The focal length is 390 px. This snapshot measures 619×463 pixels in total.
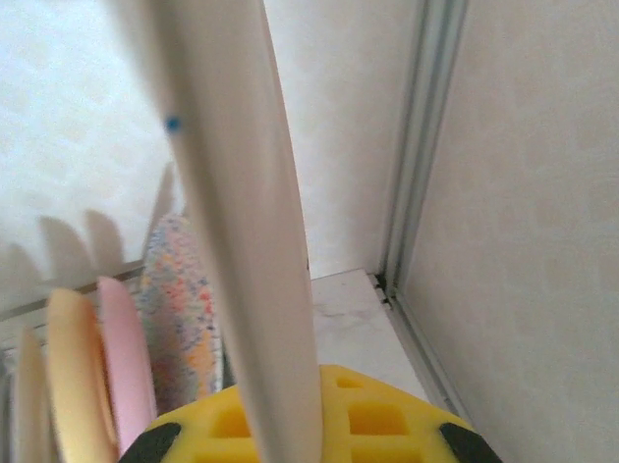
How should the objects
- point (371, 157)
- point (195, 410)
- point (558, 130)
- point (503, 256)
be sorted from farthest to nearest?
point (371, 157) > point (503, 256) > point (558, 130) > point (195, 410)

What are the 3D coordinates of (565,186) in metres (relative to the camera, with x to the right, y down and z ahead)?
(0.189, -0.033, 0.284)

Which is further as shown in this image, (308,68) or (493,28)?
(308,68)

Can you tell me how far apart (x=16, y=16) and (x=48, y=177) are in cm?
14.5

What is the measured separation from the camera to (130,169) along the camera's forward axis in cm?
39.5

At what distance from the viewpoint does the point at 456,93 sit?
0.386m

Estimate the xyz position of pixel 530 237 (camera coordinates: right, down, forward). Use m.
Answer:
(0.189, 0.005, 0.330)

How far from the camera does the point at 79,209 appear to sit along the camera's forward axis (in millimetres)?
410

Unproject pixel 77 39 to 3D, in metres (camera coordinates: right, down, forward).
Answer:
(-0.185, -0.153, 0.305)

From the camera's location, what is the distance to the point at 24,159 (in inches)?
14.06

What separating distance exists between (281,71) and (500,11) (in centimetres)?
19.2

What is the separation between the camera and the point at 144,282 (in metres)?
0.474

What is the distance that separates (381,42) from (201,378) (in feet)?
1.165

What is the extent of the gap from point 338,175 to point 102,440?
1.168 feet

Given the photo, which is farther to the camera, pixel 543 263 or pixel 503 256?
pixel 503 256

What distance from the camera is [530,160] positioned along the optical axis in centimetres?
31.2

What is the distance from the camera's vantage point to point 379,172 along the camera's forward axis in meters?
0.492

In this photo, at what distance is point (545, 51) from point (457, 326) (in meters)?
0.321

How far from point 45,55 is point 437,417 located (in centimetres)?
37.7

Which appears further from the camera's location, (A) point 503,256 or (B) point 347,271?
(B) point 347,271

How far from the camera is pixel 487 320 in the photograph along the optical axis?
0.415 m

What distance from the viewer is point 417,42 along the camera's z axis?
1.256 feet

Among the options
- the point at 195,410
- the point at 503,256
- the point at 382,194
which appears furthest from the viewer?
the point at 382,194
